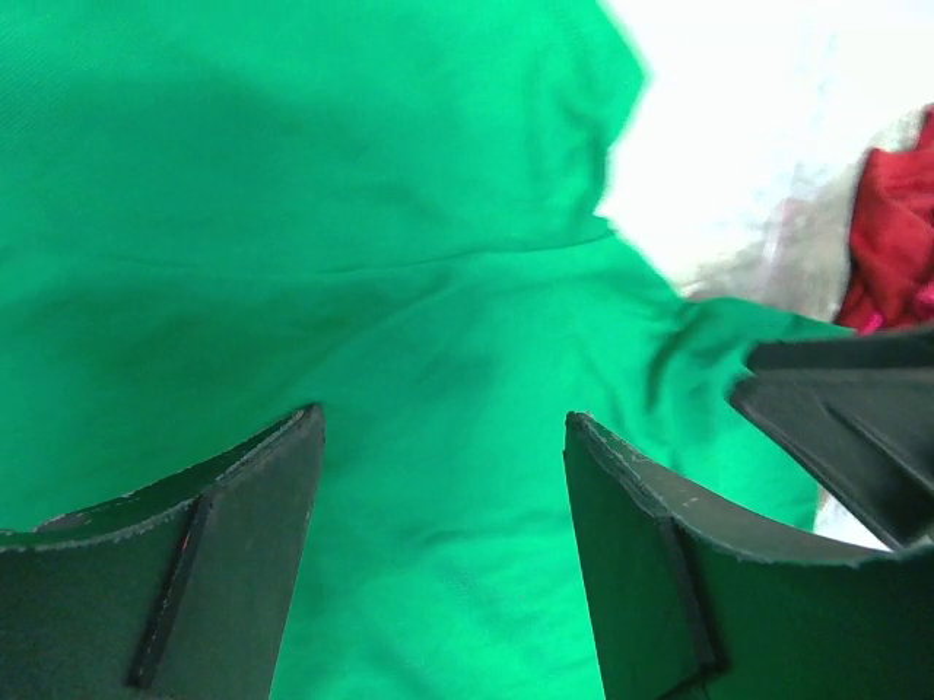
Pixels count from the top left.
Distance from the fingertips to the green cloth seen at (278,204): 6.9 centimeters.
